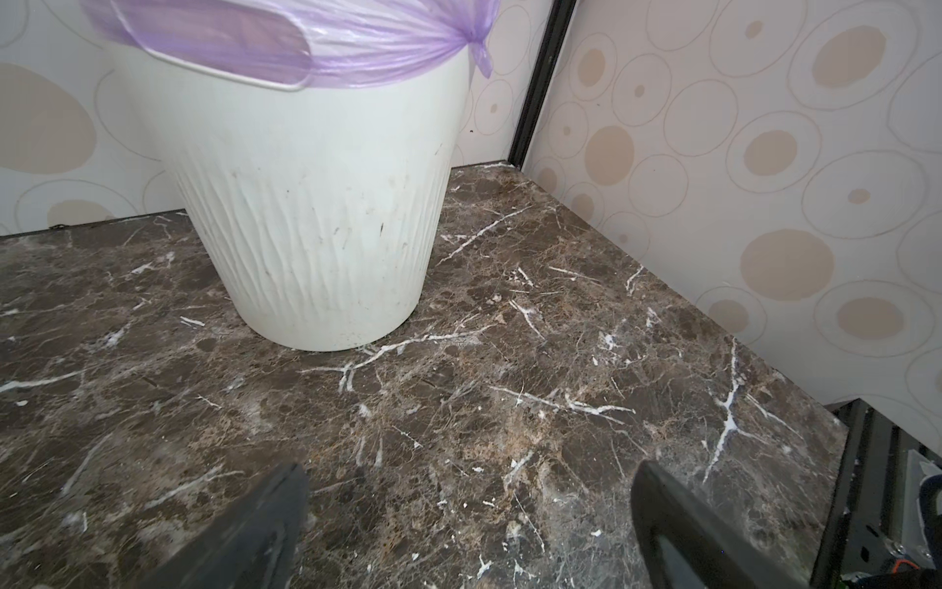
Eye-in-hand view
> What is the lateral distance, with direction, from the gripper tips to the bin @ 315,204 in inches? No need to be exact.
Left: 4 in.
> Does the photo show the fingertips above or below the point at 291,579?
Above.
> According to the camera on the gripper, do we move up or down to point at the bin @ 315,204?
Up.
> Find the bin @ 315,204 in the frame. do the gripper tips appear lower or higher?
Lower.
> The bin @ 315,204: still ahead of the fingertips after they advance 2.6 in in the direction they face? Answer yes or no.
Yes.
